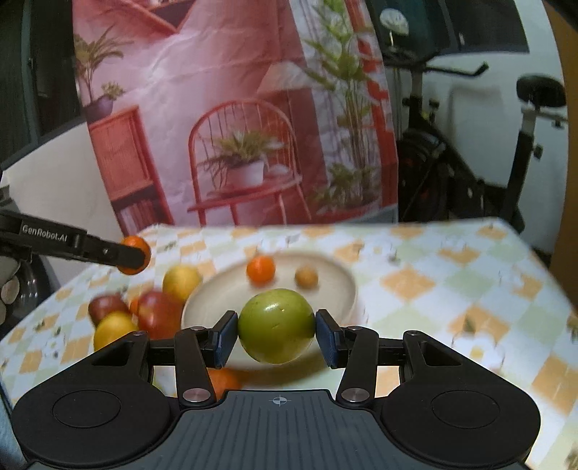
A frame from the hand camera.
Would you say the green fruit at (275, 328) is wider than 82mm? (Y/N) N
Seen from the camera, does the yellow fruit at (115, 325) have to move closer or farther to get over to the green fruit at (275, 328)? closer
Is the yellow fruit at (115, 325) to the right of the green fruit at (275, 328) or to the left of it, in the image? left
